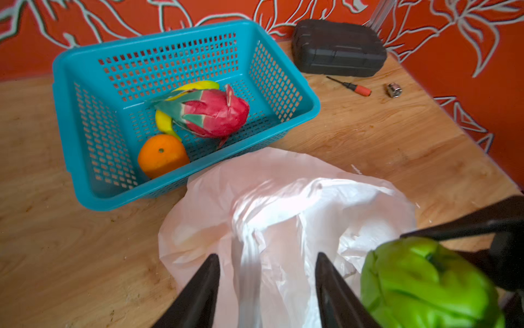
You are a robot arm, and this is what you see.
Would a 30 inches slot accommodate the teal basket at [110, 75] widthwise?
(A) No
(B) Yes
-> B
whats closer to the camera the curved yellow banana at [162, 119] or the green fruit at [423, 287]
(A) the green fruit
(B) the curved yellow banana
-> A
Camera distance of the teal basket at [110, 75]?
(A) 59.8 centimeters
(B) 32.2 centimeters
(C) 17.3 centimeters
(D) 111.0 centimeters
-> B
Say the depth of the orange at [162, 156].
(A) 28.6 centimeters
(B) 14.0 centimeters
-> A
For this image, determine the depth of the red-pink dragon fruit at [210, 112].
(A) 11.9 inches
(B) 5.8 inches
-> A
